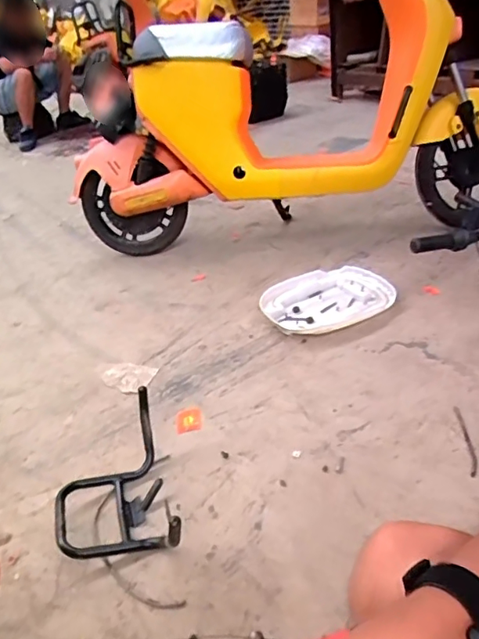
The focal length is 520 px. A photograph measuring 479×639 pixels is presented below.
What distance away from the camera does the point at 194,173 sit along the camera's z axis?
5.492 ft

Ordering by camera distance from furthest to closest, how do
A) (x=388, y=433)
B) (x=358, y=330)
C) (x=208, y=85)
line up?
(x=208, y=85) > (x=358, y=330) > (x=388, y=433)

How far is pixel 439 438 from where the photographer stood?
3.281ft

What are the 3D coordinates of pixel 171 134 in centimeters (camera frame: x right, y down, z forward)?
(-20.7, -55.7, 158.9)

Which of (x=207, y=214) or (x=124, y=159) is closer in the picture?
(x=124, y=159)

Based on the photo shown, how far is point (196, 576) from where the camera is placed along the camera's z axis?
32.22 inches

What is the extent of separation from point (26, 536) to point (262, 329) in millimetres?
727

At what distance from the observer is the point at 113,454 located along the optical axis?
1.068m

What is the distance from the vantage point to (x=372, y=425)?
1046 mm

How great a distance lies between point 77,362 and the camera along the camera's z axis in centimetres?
138.0

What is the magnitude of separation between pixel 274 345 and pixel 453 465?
1.690 ft

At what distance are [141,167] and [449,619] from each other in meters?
1.593

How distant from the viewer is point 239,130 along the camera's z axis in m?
1.596

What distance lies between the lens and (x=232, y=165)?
1.643 m

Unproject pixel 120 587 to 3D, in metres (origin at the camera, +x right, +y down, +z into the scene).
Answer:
(-0.193, 0.432, 0.816)

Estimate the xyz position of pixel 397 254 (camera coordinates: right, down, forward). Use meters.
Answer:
(0.500, -0.207, 1.668)

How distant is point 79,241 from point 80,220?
175 millimetres

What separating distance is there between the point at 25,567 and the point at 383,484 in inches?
25.26

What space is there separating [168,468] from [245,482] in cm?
15.7

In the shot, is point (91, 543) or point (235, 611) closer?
point (235, 611)

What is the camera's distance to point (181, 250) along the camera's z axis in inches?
72.18

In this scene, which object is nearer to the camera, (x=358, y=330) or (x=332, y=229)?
(x=358, y=330)

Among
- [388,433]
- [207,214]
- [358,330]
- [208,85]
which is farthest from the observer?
[207,214]
